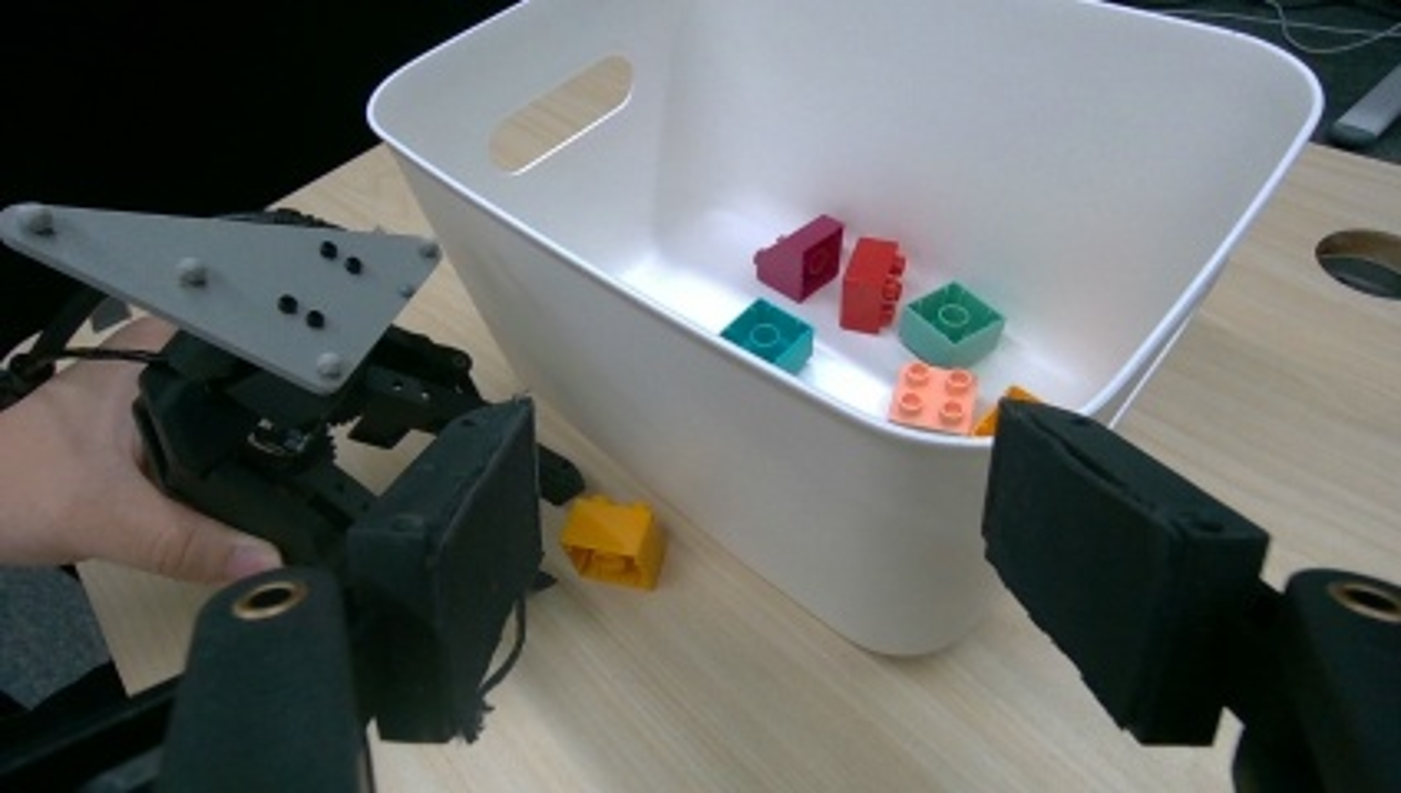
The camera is 26.3 centimetres above the table.
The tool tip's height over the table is 17.0 centimetres.
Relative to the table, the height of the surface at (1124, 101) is 12.3 centimetres.
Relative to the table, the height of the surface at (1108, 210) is 8.4 centimetres.
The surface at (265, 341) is 15.0 centimetres above the table.
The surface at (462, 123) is 12.0 centimetres above the table.
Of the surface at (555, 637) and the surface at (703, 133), the surface at (555, 637) is lower.
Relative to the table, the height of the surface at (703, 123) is 6.5 centimetres.
